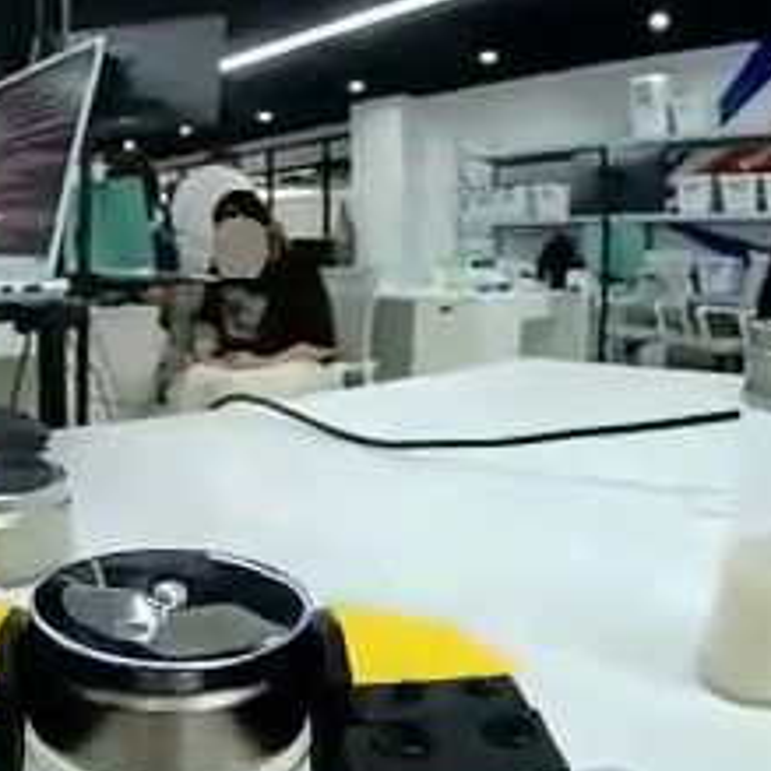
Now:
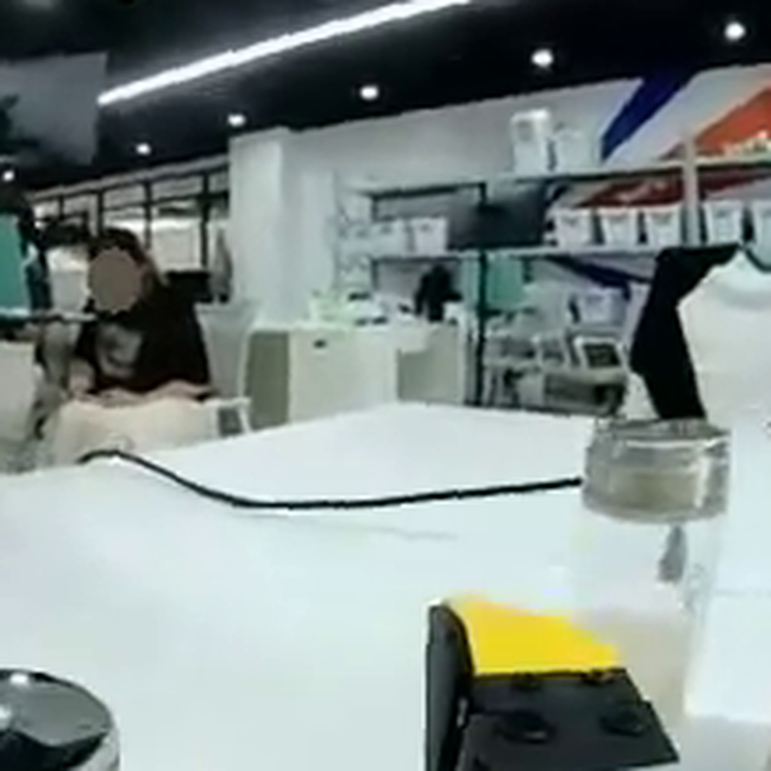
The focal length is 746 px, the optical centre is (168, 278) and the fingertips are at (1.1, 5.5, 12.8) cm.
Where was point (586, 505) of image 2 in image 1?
[745, 404]
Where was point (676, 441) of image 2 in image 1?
out of view
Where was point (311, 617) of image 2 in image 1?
[449, 549]
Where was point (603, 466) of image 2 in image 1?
[764, 355]
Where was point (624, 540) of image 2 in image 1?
out of view
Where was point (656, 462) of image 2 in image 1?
out of view
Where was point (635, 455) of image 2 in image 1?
out of view
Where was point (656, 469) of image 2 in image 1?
out of view
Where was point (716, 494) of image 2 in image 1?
out of view
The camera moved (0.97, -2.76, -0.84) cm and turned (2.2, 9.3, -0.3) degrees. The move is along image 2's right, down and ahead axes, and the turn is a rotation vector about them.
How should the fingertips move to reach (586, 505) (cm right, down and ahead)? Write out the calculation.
Same point in image 1: (745, 404)
Lens distortion: too large to triangulate
Estimated depth ≈ 21.2 cm
Right of the camera ≈ 13.9 cm
Down from the camera ≈ 7.6 cm
From the fingertips = (right, down, depth) - fingertips = (13.9, 7.6, 21.2) - (1.1, 5.5, 12.8) = (12.8, 2.1, 8.4) cm
If I closed now, would that point be between the fingertips? no
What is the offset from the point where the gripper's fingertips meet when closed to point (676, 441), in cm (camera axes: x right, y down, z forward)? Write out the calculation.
Same point in image 1: out of view, so can't triangulate
Estimated depth ≈ 18.6 cm
Right of the camera ≈ 15.6 cm
Down from the camera ≈ 5.0 cm
From the fingertips = (right, down, depth) - fingertips = (15.6, 5.0, 18.6) - (1.1, 5.5, 12.8) = (14.5, -0.5, 5.8) cm
If I closed now, would that point be between the fingertips? no
